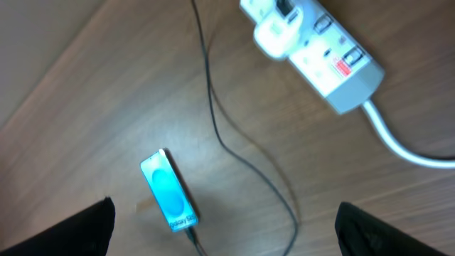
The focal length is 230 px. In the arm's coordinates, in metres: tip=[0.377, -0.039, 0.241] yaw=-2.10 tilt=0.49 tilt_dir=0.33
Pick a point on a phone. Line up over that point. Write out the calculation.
Phone: pixel (158, 166)
Spot straight below the gripper: (293, 134)
Error right in the picture ≈ -0.236 m
Error up in the picture ≈ -0.076 m
Picture right, in the arm's axes = (cos(yaw), sin(yaw)) = (cos(-2.10), sin(-2.10)) = (-0.505, -0.863)
Picture up, in the arm's axes = (-sin(yaw), cos(yaw)) = (0.863, -0.505)
Move = error right · picture right + error up · picture up = -0.236 · (-0.505, -0.863) + (-0.076) · (0.863, -0.505) = (0.054, 0.242) m
Goal = tip + move = (0.377, -0.039) + (0.054, 0.242) = (0.431, 0.203) m
Length of the move = √(0.054² + 0.242²) = 0.248 m
Lined up before moving (within 0.02 m)? 0.248 ≥ 0.02, so no
